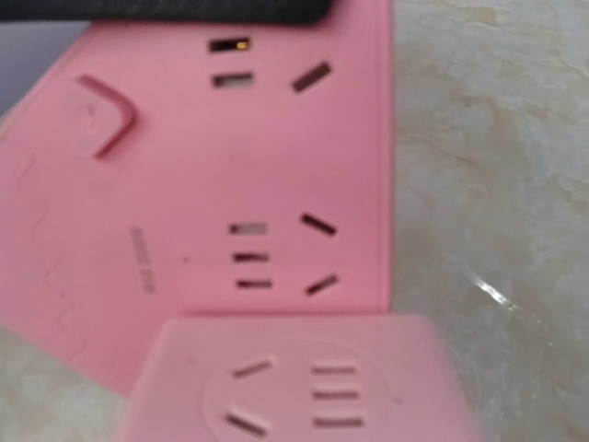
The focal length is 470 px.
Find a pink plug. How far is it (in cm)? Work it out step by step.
Position in the image: (294, 378)
Edges: (140, 378), (455, 378)
Apparent span = 455 - 140 = 315 px
Physical span ≈ 5.4 cm
Distance = focal length × physical span / apparent span = 470 × 5.4 / 315 = 8.1 cm
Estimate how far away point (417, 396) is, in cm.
7.1
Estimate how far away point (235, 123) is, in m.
0.083
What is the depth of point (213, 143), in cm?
8.5
